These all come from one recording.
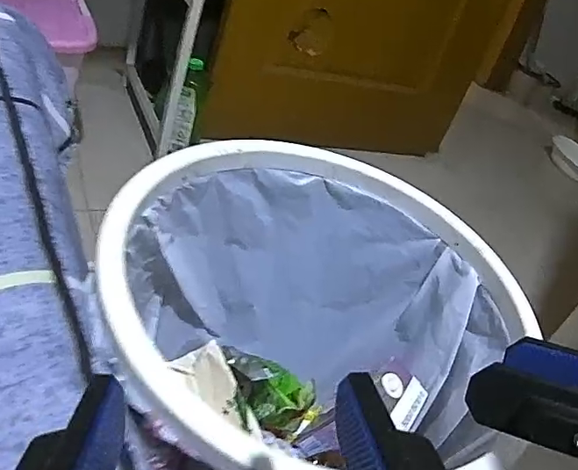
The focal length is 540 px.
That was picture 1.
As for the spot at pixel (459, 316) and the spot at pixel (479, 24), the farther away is the spot at pixel (479, 24).
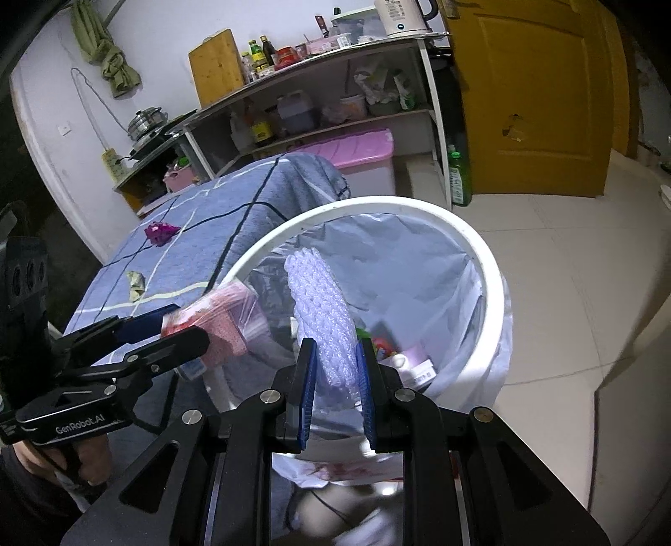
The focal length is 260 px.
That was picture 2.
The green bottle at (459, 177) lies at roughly 0.87 meters from the camera.
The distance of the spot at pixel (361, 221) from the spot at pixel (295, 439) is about 0.24 meters.
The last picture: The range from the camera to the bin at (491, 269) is 0.15 meters.
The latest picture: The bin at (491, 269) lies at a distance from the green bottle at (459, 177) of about 0.92 meters.
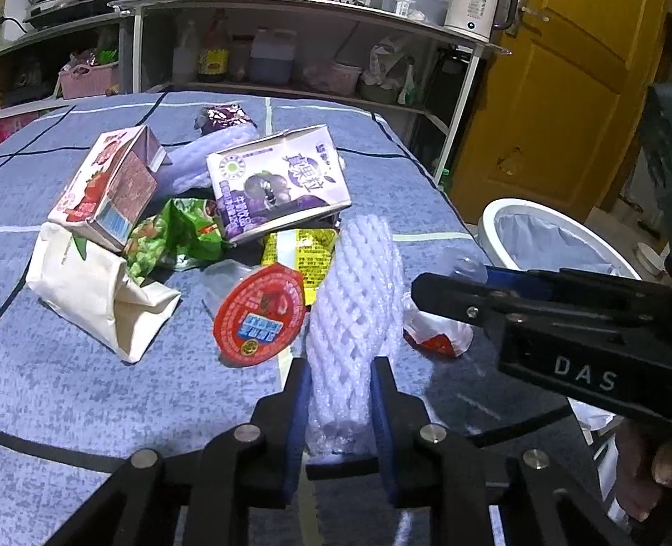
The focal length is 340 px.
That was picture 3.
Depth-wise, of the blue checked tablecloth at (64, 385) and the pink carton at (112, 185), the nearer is the blue checked tablecloth.
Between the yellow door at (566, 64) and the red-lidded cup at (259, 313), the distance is 1.41 meters.
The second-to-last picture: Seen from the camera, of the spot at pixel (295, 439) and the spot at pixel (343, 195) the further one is the spot at pixel (343, 195).
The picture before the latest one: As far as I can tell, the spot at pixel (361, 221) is 0.27 meters from the camera.
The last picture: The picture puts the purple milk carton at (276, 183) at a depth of 0.18 meters.
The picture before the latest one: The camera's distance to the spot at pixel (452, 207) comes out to 0.99 meters.
